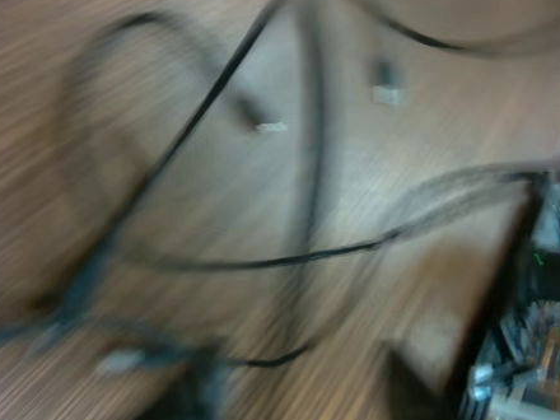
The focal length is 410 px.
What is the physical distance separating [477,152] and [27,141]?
390mm

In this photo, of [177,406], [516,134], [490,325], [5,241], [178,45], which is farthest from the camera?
[516,134]

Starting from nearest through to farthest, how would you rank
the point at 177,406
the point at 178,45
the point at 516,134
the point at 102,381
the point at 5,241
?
the point at 177,406
the point at 5,241
the point at 102,381
the point at 178,45
the point at 516,134

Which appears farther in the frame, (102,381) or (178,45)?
(178,45)

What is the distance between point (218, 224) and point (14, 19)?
0.120 m

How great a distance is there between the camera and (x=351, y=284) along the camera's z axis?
0.287 m

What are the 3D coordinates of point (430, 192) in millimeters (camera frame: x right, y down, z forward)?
(132, -15, 354)

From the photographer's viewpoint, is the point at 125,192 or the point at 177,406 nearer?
the point at 177,406

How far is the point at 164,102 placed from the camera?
0.202 meters

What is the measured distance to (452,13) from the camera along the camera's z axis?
14.92 inches

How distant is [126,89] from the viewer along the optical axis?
0.191 m

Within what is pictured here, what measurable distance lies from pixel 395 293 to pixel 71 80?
25.7 cm

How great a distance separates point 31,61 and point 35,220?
0.062 m

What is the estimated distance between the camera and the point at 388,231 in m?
0.314

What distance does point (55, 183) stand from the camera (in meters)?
0.173

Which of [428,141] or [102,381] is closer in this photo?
[102,381]

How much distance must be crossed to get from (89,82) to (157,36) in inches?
1.60

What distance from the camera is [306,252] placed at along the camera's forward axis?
260 millimetres

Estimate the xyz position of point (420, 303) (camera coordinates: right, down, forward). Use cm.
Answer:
(12.0, 8.0, 34.3)

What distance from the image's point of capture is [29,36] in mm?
168

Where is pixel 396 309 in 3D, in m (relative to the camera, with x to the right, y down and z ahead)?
(0.093, 0.079, 0.322)

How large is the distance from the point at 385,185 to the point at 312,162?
7.7cm

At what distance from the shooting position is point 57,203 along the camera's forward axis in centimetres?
17.4
